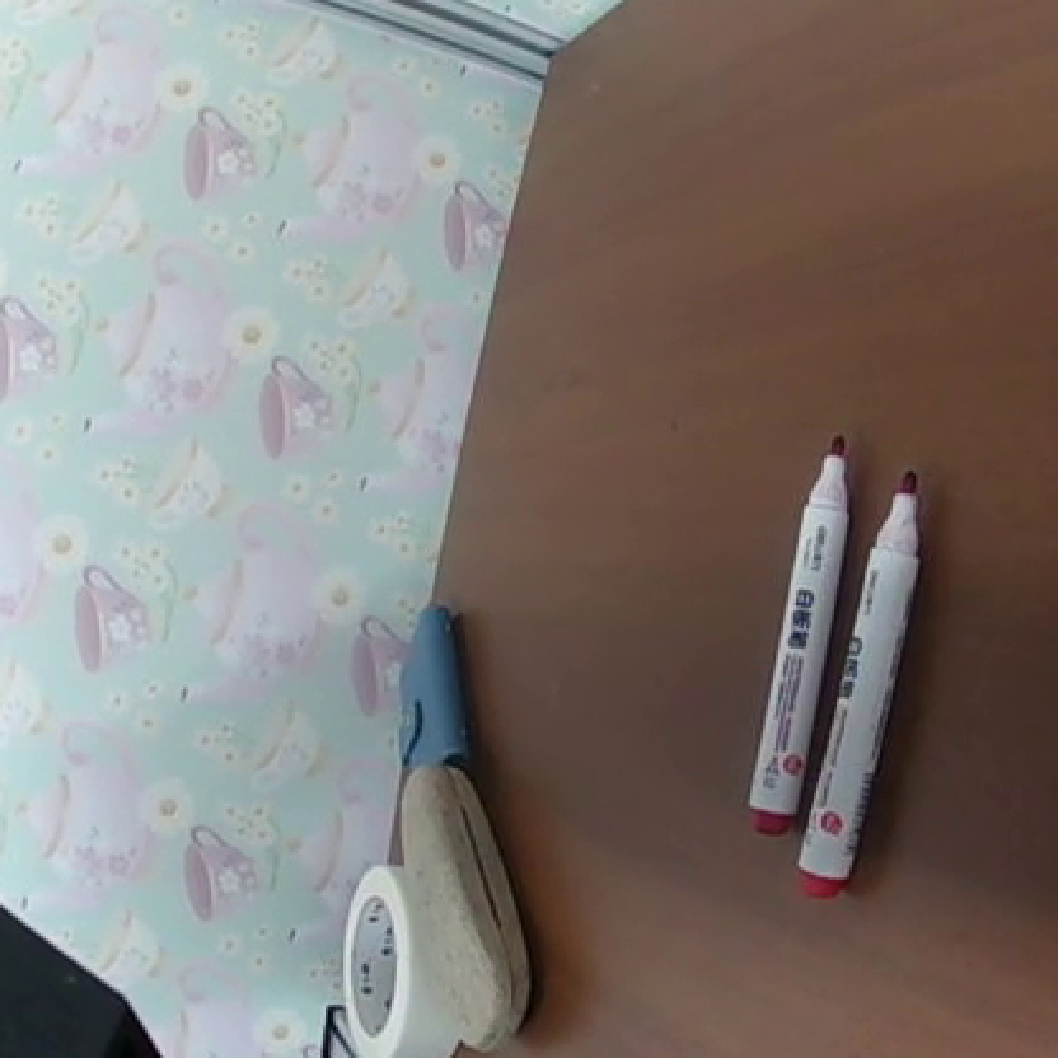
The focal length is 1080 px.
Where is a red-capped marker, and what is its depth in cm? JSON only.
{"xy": [855, 736], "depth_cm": 31.0}
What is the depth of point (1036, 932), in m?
0.26
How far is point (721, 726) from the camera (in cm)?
39.5
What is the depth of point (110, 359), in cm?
62.1
